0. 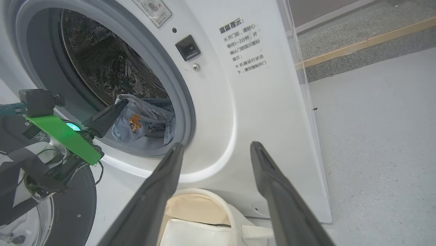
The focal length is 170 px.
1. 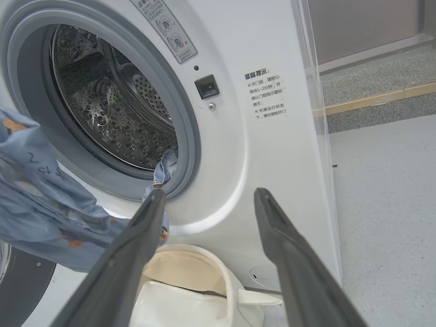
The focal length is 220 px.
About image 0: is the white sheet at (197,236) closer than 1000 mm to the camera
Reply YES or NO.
YES
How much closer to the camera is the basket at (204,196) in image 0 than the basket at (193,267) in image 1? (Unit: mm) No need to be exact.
63
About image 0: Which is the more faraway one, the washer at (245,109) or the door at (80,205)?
door
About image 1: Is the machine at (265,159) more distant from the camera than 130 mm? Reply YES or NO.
YES
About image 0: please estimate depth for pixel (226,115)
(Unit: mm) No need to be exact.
242
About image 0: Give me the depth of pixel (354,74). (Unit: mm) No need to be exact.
685
